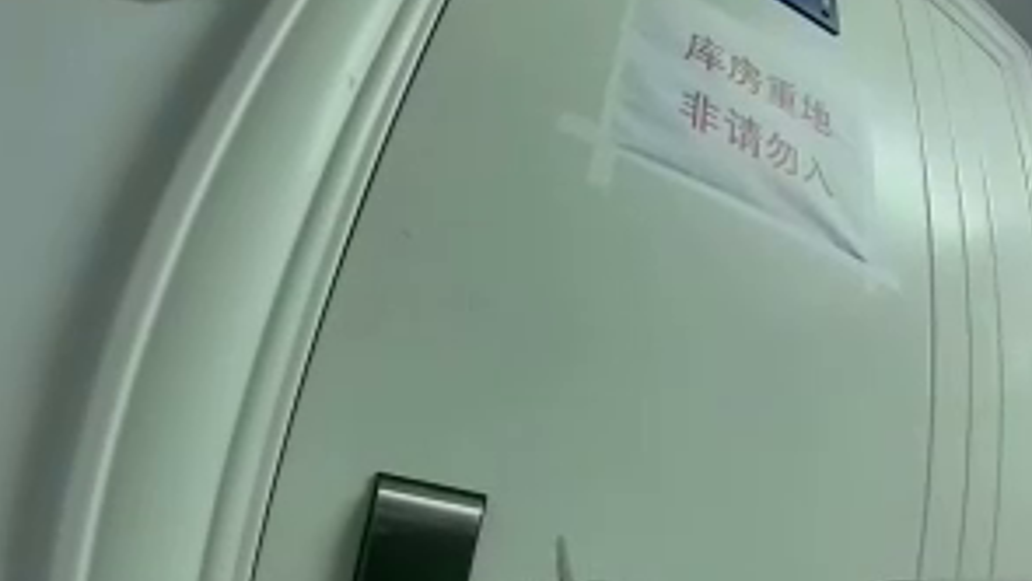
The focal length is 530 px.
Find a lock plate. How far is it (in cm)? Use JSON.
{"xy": [418, 547], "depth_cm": 29.4}
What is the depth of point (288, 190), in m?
0.304
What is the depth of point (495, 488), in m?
0.325
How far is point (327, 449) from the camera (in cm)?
29.6
